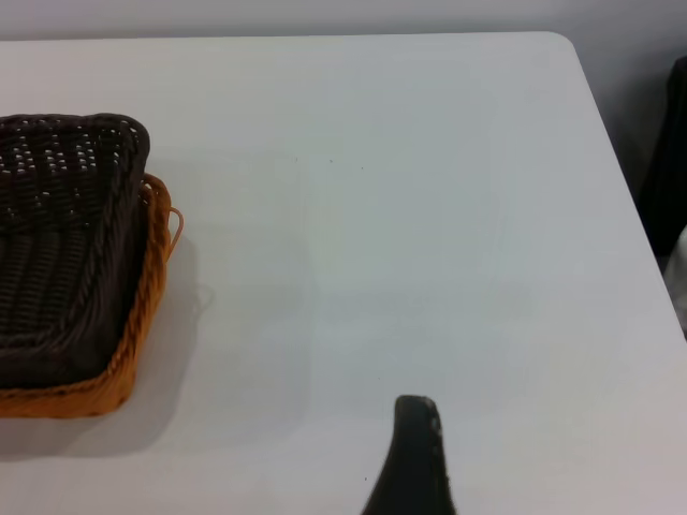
Input: What's the distance from my viewpoint to pixel (567,273)?
A. 39.3 inches
B. 22.4 inches
C. 68.9 inches
D. 120.9 inches
Output: B. 22.4 inches
Input: Report the depth value at pixel (321,267).
A. 22.5 inches
B. 45.5 inches
C. 92.1 inches
Output: A. 22.5 inches
Input: Which sits closer to the camera, pixel (203,248) or pixel (110,339), in this frame?
A. pixel (110,339)
B. pixel (203,248)
Output: A. pixel (110,339)
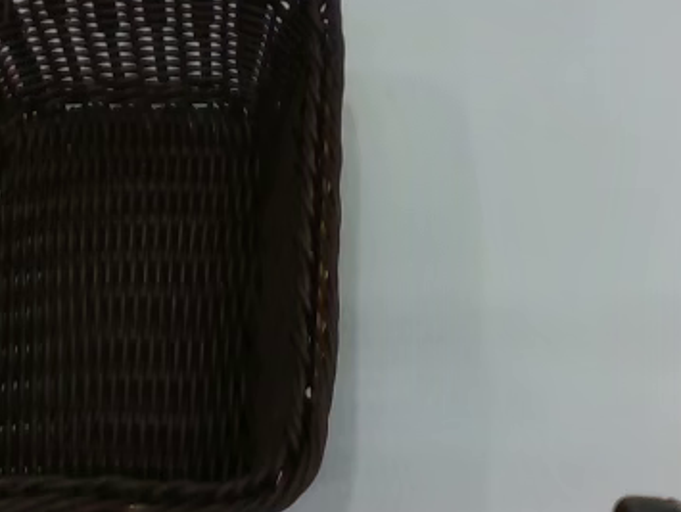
Input: What's the distance from my viewpoint to pixel (595,175)?
A. 24.0 inches
B. 15.7 inches
Output: A. 24.0 inches
Input: Report the depth value at pixel (146,73).
A. 50.9 inches
B. 24.8 inches
Output: B. 24.8 inches
Input: Which sits closer to the camera, pixel (46,384) or pixel (430,93), in this frame?
A. pixel (46,384)
B. pixel (430,93)
Output: A. pixel (46,384)
